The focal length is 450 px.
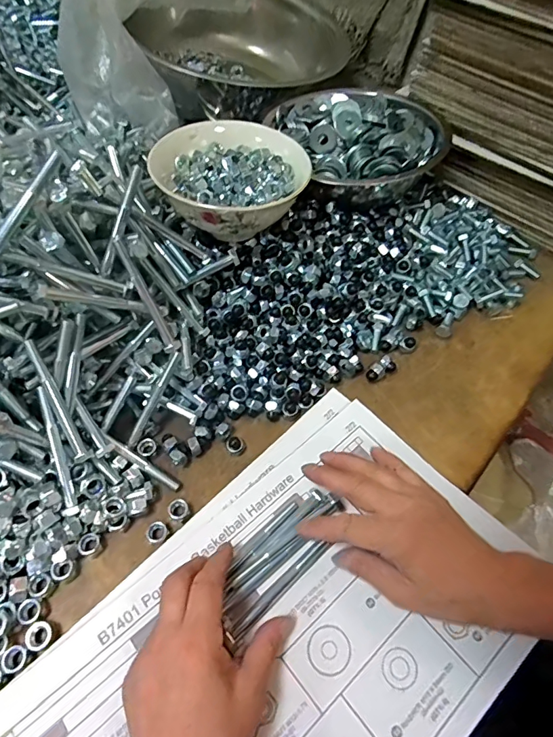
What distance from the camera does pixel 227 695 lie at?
25.9cm

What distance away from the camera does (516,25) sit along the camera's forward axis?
0.44 metres

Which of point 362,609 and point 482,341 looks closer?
point 362,609

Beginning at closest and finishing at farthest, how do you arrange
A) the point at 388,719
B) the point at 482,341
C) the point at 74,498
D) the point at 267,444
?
the point at 388,719 → the point at 74,498 → the point at 267,444 → the point at 482,341

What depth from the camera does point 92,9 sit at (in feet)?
1.80

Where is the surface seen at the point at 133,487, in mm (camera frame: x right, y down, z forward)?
(-124, 103, 388)

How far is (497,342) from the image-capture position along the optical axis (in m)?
0.49

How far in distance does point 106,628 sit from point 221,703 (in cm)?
12.0

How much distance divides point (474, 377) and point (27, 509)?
431 mm

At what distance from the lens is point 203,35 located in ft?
2.46

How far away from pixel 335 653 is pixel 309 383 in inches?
8.71

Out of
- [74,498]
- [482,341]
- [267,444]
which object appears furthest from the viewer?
[482,341]

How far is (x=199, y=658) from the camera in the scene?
262 mm

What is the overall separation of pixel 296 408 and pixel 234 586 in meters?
0.17

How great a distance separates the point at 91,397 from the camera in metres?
0.42

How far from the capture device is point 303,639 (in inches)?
12.92

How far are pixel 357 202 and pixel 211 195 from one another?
17.2cm

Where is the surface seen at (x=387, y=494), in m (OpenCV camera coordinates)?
(0.082, 0.093, 0.330)

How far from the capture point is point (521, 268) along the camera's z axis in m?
0.54

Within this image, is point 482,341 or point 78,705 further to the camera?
point 482,341

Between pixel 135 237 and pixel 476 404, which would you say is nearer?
pixel 135 237

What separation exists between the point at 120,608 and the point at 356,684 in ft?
0.59

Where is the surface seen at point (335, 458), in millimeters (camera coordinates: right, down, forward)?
(49, 74, 370)
